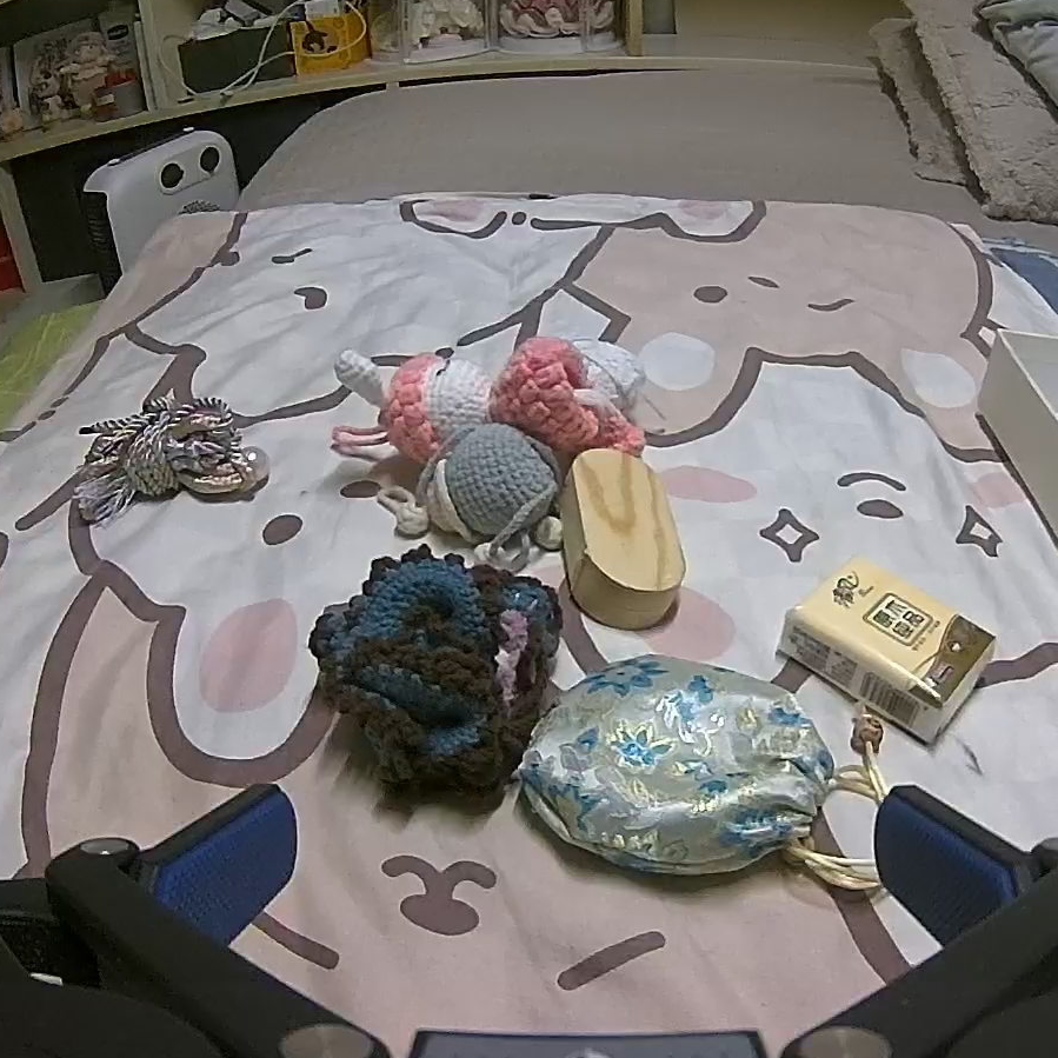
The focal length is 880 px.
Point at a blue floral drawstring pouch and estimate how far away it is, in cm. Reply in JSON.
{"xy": [678, 762], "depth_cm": 27.5}
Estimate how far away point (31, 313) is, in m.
1.17
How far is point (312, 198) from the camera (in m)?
0.76
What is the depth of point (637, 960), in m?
0.25
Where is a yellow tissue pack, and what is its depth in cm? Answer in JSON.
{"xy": [890, 646], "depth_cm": 32.4}
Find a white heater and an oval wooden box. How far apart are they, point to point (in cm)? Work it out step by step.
White heater: at (165, 193), depth ≈ 101.4 cm
Oval wooden box: at (624, 537), depth ≈ 36.8 cm
Difference in the image plane ≈ 78.2 cm
Depth difference = 101.4 - 36.8 = 64.6 cm
Distance = sqrt(difference in the image plane^2 + depth difference^2) = sqrt(78.2^2 + 64.6^2) = 101.4 cm
